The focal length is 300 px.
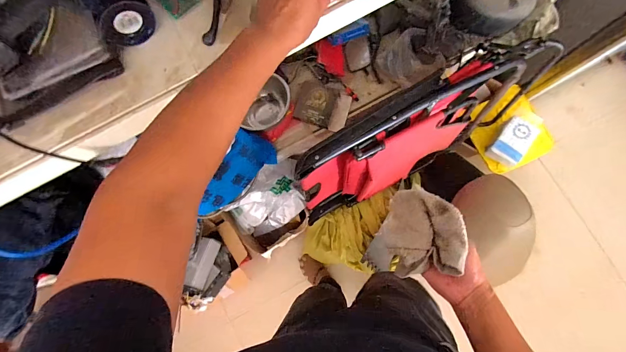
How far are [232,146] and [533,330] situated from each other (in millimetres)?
1987

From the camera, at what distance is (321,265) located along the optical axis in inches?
50.86

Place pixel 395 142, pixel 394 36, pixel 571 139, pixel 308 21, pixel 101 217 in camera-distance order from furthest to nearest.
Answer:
pixel 571 139 > pixel 395 142 > pixel 394 36 > pixel 308 21 > pixel 101 217

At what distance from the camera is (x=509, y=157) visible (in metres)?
1.20

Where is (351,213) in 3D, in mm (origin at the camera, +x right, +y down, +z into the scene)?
(154, 152, 1197)

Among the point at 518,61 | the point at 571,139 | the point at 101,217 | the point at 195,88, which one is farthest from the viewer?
the point at 571,139

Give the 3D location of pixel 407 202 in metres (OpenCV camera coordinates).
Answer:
(0.150, 0.042, 0.469)

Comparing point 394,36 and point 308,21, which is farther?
point 394,36

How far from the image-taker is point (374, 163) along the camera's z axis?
1163 millimetres

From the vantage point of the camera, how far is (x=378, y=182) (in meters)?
1.18

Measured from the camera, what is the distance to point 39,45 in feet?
1.45

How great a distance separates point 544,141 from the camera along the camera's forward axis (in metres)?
1.25

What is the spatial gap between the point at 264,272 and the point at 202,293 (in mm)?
319

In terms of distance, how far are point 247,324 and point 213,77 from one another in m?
1.24

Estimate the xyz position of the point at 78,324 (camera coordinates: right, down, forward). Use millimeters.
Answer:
(-141, 89, 177)

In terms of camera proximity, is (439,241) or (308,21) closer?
(308,21)

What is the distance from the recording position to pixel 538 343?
170.0cm

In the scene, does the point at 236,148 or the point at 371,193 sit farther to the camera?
the point at 371,193

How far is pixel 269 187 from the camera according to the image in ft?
3.81

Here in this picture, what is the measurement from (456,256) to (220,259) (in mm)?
985

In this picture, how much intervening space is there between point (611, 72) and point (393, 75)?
123.3 cm

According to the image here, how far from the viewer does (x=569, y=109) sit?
58.09 inches

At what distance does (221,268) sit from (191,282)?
13.1 centimetres
